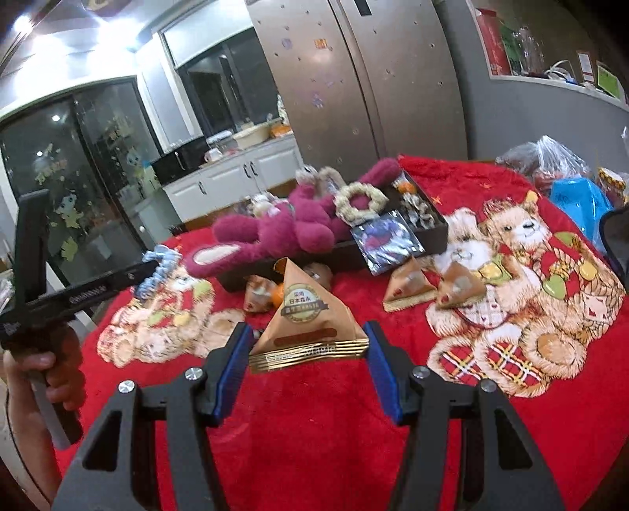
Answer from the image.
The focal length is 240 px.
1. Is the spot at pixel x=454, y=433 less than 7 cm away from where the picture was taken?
nope
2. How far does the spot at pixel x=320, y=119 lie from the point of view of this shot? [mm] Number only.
1040
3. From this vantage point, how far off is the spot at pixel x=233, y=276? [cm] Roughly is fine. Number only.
32
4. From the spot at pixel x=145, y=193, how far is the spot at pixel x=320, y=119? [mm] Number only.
1923
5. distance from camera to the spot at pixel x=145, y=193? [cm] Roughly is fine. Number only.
195
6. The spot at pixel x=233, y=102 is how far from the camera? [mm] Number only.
1769
